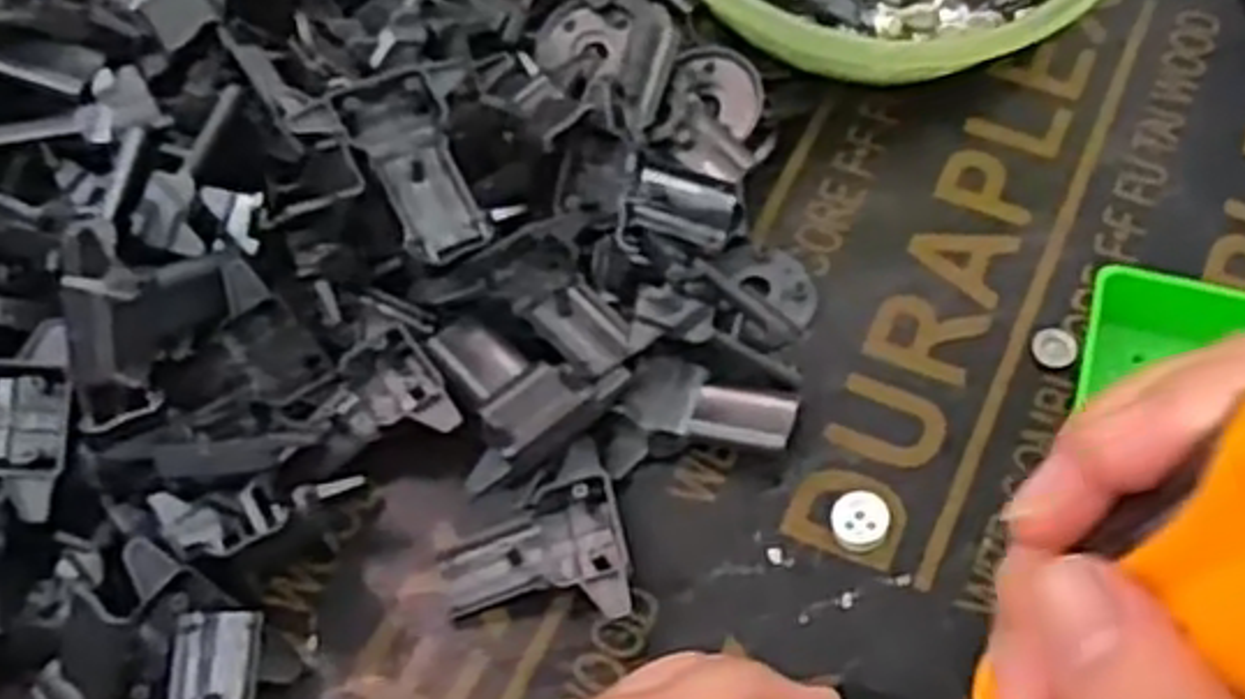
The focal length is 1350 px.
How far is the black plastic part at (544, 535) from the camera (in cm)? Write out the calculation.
Edge pixels: (438, 563), (631, 563)
Actual size ≈ 5.8 cm
Size in pixels = 631 − 438 = 193 px
Distance = focal length × actual size / size in pixels = 1350 × 5.8 / 193 = 40.6 cm
